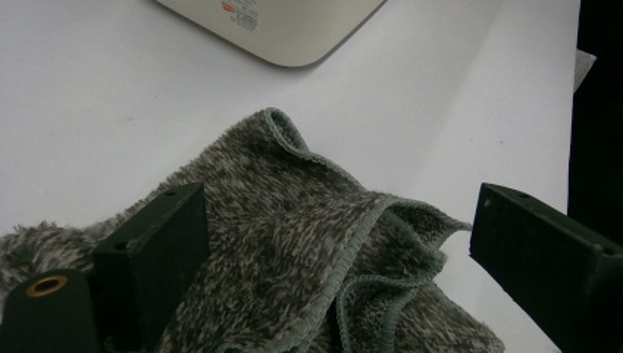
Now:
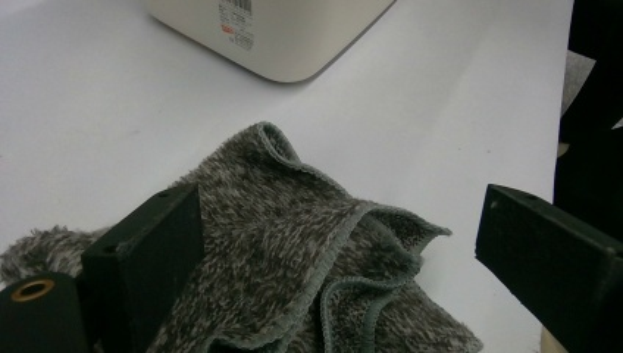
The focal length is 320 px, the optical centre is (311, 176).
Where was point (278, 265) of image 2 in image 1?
[291, 264]
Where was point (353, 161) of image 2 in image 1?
[362, 151]
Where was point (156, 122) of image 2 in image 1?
[151, 108]
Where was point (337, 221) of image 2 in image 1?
[355, 216]
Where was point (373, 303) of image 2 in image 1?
[392, 303]
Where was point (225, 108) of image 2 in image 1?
[226, 93]
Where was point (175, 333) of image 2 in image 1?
[180, 340]
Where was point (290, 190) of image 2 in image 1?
[298, 181]
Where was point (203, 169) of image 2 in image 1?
[205, 159]
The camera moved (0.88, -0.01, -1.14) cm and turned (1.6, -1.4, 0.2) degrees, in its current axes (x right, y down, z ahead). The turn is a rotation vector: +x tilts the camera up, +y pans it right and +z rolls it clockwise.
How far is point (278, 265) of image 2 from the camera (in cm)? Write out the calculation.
Same point in image 1: (291, 264)
Lens distortion: small
With the camera's turn undone = (291, 264) rotated by (-1.6, 1.4, -0.2) degrees = (299, 274)
Disparity in x = 299 - 278 = 21 px
Pixels from centre = 299 - 311 = -12 px
Depth = (focal length × move right - pixels from centre × move ahead) / disparity = (320 × 0.88 - (-12) × (-1.14)) / 21 = (281.6 - 13.68) / 21 = 267.92 / 21 = 12.8 cm
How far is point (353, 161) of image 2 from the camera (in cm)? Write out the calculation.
Same point in image 1: (362, 151)
Lens distortion: small
With the camera's turn undone = (362, 151) rotated by (-1.6, 1.4, -0.2) degrees = (370, 160)
Disparity in x = 370 - 353 = 17 px
Pixels from centre = 370 - 311 = 59 px
Depth = (focal length × move right - pixels from centre × move ahead) / disparity = (320 × 0.88 - 59 × (-1.14)) / 17 = (281.6 - (-67.26)) / 17 = 348.86 / 17 = 20.5 cm
